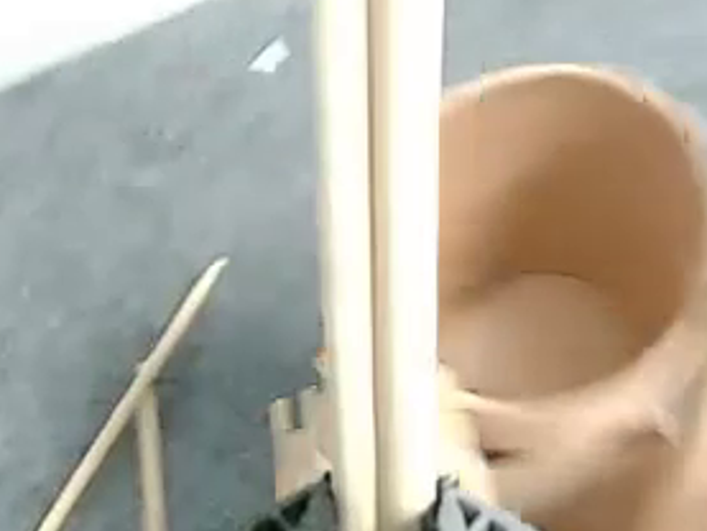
nearest pick (the surface at 616,90, the surface at 195,228) ... surface at 616,90
the surface at 192,504 distance from lens (centimetres) ... 39.9
depth order the surface at 629,31 vs the surface at 404,261 - farther ... surface at 629,31
camera depth of the surface at 65,381 (centimetres) ... 43.3
measured depth of the surface at 1,430 (centimetres) ... 42.7
the surface at 404,261 ↔ the surface at 65,381 distance (centimetres) ... 33.4
